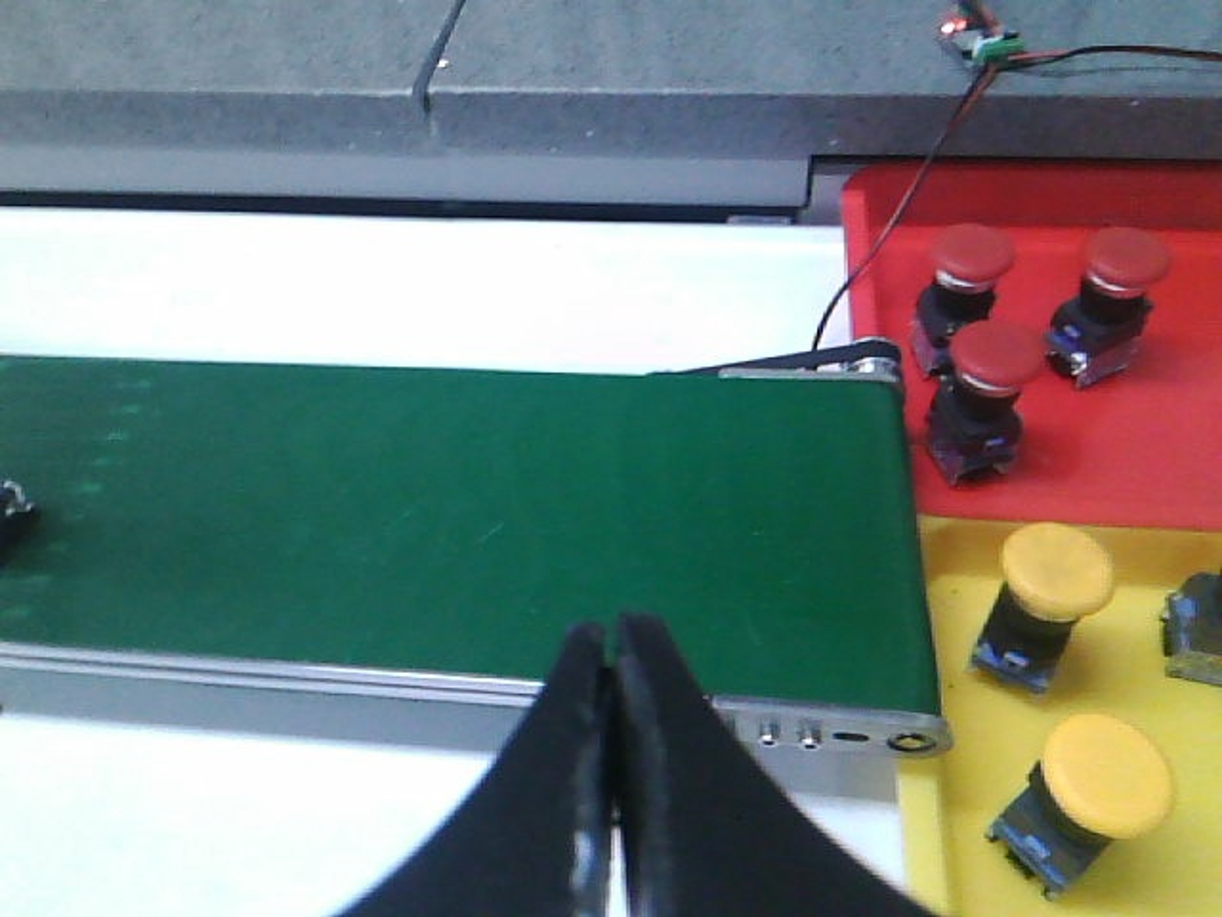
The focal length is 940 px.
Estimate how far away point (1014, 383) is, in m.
0.391
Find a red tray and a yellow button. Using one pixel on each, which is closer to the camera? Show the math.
Red tray: at (1121, 449), depth ~ 45.3 cm
Yellow button: at (1104, 772), depth ~ 28.7 cm
Comparison: 28.7 < 45.3
Closer: yellow button
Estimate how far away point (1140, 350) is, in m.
0.493
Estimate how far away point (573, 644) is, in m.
0.102
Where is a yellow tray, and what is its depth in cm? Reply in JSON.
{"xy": [1159, 874], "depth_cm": 33.7}
